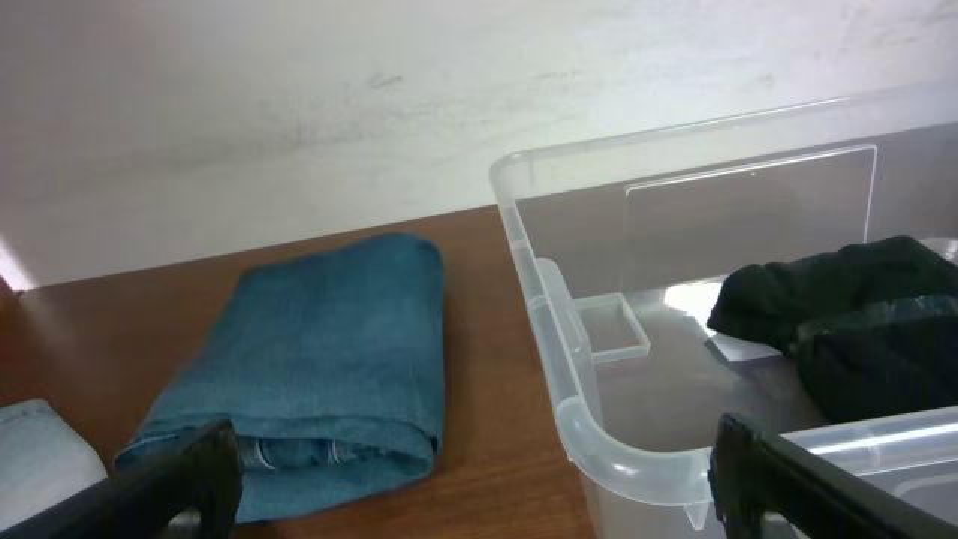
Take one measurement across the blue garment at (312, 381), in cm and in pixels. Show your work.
True size ~ 19.1 cm
Endpoints: (140, 427), (440, 348)
Apparent size = sqrt((440 - 140)**2 + (427 - 348)**2) = 310 px
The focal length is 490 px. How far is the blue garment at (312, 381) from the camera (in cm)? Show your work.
Distance from the camera = focal length * true size / apparent size = 490 * 19.1 / 310 = 30.2 cm
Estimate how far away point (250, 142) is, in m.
0.571
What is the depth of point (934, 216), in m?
0.393
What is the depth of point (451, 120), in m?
0.576
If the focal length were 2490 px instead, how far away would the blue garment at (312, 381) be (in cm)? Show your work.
Distance from the camera = focal length * true size / apparent size = 2490 * 19.1 / 310 = 153.4 cm
